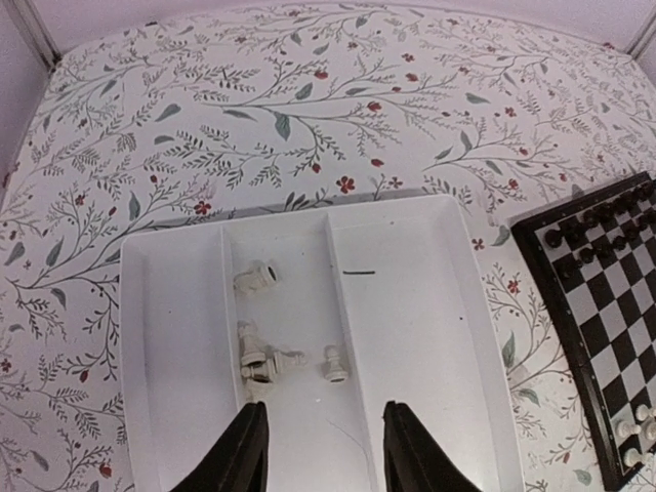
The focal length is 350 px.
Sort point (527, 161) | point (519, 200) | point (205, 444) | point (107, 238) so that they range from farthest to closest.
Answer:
point (527, 161) > point (519, 200) > point (107, 238) > point (205, 444)

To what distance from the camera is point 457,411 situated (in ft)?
0.762

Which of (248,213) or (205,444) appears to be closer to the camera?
(205,444)

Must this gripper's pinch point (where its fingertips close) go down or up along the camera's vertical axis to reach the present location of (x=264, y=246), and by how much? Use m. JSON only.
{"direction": "up", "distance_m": 0.047}

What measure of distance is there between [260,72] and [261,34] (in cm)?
8.2

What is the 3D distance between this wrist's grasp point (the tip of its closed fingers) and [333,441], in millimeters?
156

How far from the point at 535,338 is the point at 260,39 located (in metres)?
0.450

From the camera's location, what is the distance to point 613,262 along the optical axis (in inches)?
10.63

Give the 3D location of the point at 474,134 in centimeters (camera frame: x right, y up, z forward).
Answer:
(16.0, 11.4, 34.0)

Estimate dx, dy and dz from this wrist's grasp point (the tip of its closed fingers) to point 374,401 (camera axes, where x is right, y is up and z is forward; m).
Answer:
(0.036, -0.064, 0.141)

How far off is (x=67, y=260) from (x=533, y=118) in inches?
21.02

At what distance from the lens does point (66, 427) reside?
0.681 ft

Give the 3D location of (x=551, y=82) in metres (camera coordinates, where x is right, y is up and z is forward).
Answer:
(0.329, 0.230, 0.398)

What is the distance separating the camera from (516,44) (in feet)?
1.407

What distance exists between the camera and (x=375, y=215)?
271mm

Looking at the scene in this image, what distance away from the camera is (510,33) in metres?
0.442

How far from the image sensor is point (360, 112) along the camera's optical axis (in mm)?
342

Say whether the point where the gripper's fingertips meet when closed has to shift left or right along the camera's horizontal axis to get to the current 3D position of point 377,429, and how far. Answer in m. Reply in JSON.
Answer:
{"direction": "right", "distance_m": 0.038}

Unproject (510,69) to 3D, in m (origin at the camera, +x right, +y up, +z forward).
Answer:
(0.258, 0.238, 0.398)

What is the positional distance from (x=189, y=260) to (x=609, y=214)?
0.414 meters

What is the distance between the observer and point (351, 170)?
312 millimetres

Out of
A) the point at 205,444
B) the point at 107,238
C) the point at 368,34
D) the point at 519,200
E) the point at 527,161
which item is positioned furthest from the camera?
the point at 368,34

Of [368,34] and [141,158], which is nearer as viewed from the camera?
[141,158]

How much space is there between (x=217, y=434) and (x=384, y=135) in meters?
0.301

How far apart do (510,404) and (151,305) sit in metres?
0.281

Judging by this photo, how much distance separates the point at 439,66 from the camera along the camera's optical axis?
384 millimetres

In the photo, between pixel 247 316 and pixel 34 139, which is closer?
pixel 247 316
